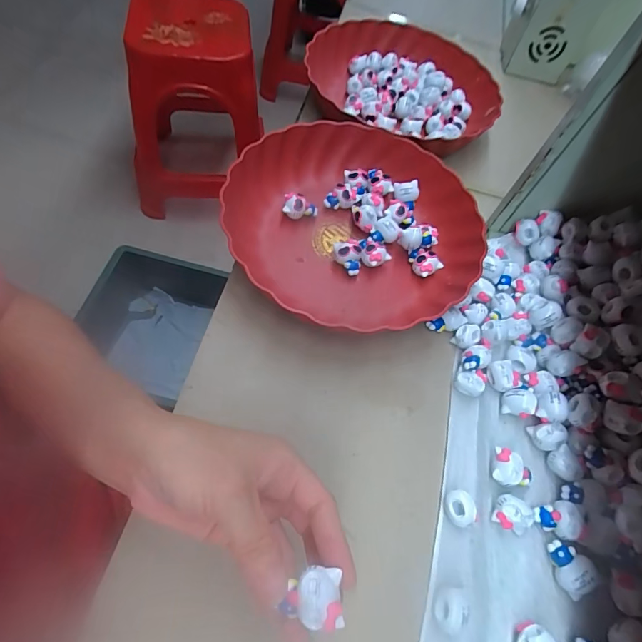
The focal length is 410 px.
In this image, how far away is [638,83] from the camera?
0.300 meters

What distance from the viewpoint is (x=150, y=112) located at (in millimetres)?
1095

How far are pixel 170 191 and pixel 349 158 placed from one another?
36.54 inches

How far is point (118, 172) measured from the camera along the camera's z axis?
1.313 metres

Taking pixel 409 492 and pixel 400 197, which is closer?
pixel 409 492

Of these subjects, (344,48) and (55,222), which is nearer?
(344,48)

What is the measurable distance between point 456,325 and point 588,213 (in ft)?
0.558

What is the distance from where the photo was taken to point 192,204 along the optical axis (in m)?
1.227

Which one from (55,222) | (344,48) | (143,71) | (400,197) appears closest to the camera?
(400,197)

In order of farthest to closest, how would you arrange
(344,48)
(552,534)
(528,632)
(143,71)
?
(143,71)
(344,48)
(552,534)
(528,632)

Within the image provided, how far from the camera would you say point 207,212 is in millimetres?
1224

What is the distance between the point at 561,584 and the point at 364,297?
10.23 inches

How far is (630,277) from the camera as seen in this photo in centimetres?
34.3

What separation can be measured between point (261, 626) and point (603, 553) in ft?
0.793

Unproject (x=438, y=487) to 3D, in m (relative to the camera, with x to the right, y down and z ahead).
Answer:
(0.090, 0.128, 0.314)

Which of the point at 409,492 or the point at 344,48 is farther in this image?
the point at 344,48

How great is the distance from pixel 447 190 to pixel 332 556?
36.4 cm

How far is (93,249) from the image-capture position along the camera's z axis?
5.097 ft

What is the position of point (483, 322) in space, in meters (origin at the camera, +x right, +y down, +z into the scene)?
(0.148, 0.002, 0.371)

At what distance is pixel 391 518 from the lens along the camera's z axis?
0.988 ft

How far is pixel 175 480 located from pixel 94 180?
1519mm

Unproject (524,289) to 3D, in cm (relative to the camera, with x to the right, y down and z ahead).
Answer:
(19.2, -3.0, 38.4)

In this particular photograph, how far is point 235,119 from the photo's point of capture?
1.137 meters
